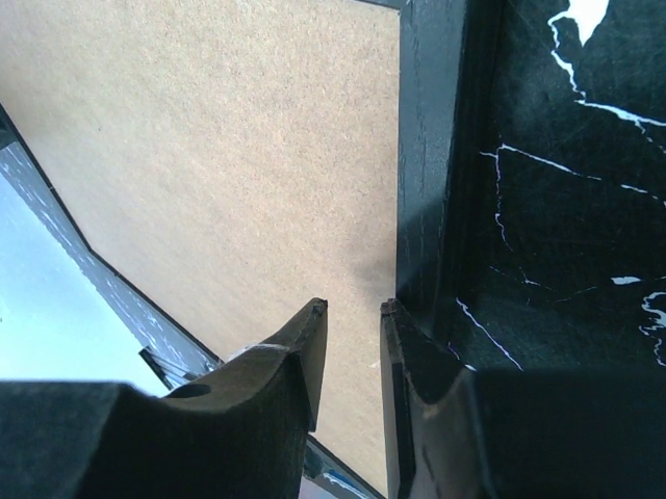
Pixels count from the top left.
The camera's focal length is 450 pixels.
[request] Is the surface at <565, 183> at less than 56 millimeters from the camera?
[reply] no
[request] Guess how far the surface at <529, 75> is from the lens.
[reply] 91 millimeters
[request] Say the depth of the surface at <575, 50>.
[reply] 82 millimeters
[request] Does the camera see the surface at <508, 81> from a shorter distance than the surface at <107, 215>?
[reply] yes
[request] Distance from camera to the surface at <462, 86>: does it exceed 200 millimeters?
[reply] no
[request] Along the viewing direction, how far away is the surface at <640, 289>?
[reply] 99 millimeters
